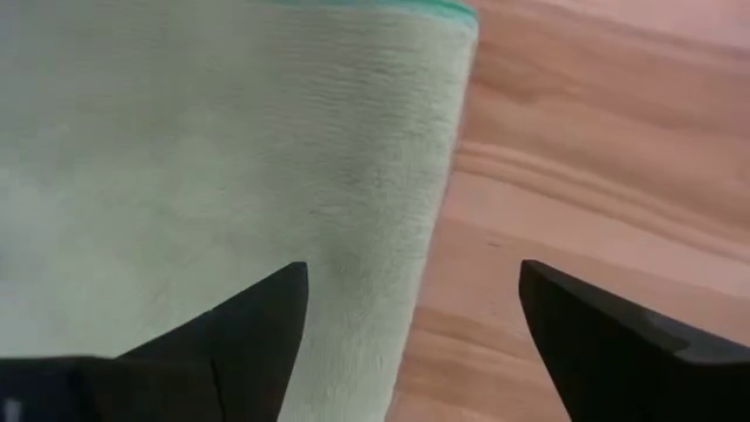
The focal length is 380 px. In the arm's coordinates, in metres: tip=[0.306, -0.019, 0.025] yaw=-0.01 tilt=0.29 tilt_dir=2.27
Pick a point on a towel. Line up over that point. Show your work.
Towel: pixel (227, 128)
Spot straight below the gripper: (428, 248)
Gap right in the picture ≈ -0.077 m
Gap up in the picture ≈ 0.045 m
Picture right, in the arm's axes = (cos(yaw), sin(yaw)) = (cos(-0.01), sin(-0.01)) = (1.000, -0.010)
Picture up, in the arm's axes = (-sin(yaw), cos(yaw)) = (0.010, 1.000)
Move = gap right · picture right + gap up · picture up = -0.077 · (1.000, -0.010) + 0.045 · (0.010, 1.000) = (-0.077, 0.046) m
Goal = tip + move = (0.306, -0.019) + (-0.077, 0.046) = (0.229, 0.027) m
Length of the move = √((-0.077)² + 0.046²) = 0.090 m
Lined up before moving (within 0.02 m)? 0.090 ≥ 0.02, so no
